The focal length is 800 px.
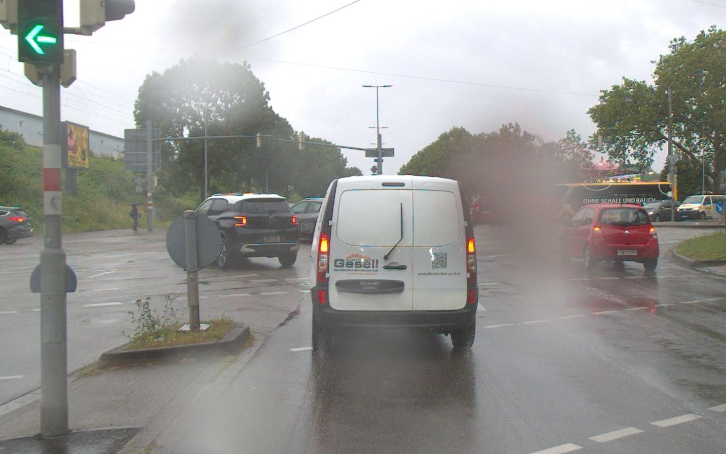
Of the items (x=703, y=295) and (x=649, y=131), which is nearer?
(x=703, y=295)

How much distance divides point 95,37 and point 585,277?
15302mm

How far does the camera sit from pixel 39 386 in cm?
534

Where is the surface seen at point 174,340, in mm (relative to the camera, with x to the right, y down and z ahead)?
(-1873, 1079, 8120)

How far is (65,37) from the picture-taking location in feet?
17.2

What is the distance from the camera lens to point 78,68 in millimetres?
5441

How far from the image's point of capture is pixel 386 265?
780cm

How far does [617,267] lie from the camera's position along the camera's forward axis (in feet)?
57.0

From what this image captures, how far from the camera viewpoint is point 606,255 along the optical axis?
1753 cm

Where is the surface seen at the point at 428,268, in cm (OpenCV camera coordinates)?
(64, 38, 781)

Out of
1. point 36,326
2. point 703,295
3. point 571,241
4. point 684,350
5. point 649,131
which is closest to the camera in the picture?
point 36,326

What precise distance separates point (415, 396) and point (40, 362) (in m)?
3.60

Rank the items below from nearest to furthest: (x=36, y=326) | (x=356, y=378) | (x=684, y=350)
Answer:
1. (x=36, y=326)
2. (x=356, y=378)
3. (x=684, y=350)

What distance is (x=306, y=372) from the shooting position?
749cm

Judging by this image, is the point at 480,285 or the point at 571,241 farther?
the point at 571,241

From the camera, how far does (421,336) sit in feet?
25.4

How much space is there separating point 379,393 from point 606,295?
36.7ft

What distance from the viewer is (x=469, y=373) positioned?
7615 millimetres

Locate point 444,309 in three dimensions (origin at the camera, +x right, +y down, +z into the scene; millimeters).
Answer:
(802, 765, 7831)

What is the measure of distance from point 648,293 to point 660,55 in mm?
66542

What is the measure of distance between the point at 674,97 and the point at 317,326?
2891 inches

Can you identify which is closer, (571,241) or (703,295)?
(703,295)

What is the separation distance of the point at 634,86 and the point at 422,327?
69539 mm
